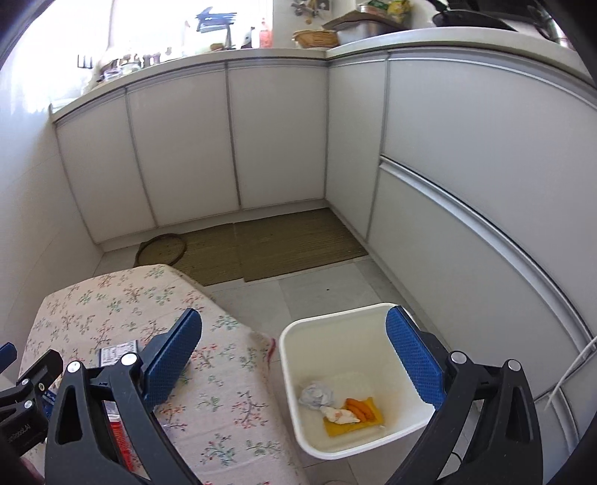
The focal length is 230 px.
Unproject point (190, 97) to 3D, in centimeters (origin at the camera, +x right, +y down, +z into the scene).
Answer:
(-38.1, -55.0, 65.7)

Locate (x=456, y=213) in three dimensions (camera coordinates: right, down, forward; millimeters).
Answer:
(340, -69, 389)

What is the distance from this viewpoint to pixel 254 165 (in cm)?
90.1

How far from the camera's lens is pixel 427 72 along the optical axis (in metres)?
0.332

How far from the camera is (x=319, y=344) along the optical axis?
0.383 m

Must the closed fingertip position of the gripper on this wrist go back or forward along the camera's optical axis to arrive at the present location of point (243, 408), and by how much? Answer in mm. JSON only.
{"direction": "forward", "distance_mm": 112}

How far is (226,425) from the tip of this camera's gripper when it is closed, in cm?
22.9

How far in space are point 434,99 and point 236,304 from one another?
2.572 ft

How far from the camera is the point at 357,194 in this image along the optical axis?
0.795 meters

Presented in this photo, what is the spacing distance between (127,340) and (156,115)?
776 millimetres

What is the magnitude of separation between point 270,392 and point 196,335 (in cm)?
25.1

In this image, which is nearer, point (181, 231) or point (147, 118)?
point (147, 118)

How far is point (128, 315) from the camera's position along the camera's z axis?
1.121 ft

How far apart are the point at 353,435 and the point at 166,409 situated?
38.5 centimetres

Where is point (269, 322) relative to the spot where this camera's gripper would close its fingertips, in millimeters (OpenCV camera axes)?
(-74, 187, 527)

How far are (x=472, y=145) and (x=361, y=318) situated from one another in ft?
1.285

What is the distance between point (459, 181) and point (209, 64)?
0.865m

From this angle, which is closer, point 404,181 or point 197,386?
point 197,386

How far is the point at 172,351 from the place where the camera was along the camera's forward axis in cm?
7.6

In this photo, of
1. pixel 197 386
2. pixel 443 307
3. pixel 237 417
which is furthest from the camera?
pixel 443 307

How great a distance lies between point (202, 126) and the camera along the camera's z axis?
2.425 ft

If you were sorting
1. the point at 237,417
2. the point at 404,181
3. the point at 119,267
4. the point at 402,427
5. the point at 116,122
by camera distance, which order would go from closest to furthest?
the point at 237,417 → the point at 402,427 → the point at 404,181 → the point at 116,122 → the point at 119,267

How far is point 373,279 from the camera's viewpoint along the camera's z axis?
778mm

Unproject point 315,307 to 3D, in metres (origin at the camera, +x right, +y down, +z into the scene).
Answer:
(0.068, 0.187, 0.696)

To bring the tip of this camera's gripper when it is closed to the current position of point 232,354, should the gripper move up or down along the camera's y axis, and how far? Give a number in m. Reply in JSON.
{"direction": "down", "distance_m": 0.124}

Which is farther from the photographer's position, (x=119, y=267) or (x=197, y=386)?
(x=119, y=267)

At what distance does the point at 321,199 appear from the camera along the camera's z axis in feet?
3.619
